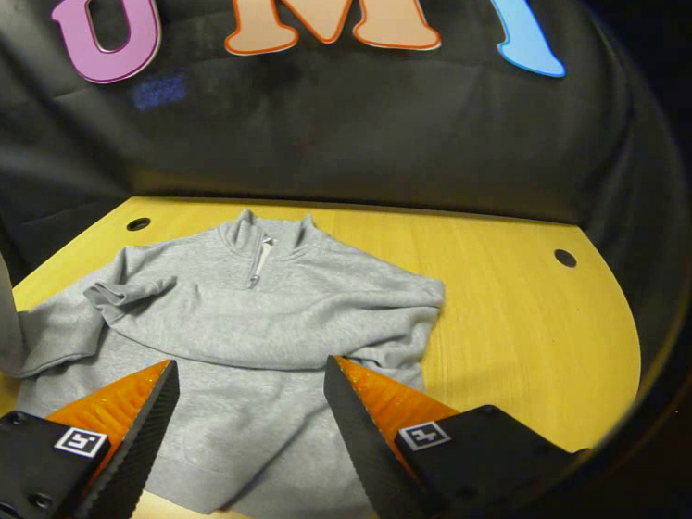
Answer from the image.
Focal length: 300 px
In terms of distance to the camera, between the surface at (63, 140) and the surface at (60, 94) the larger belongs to the surface at (63, 140).
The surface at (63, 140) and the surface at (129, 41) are 0.309 m apart.
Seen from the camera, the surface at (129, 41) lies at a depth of 0.283 m.
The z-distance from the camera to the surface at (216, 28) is 0.320 m.
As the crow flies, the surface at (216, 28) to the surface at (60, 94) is 0.387 m.
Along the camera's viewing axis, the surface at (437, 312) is 0.326 m out.
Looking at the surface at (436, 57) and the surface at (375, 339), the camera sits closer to the surface at (375, 339).
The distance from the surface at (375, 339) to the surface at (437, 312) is 0.093 m.
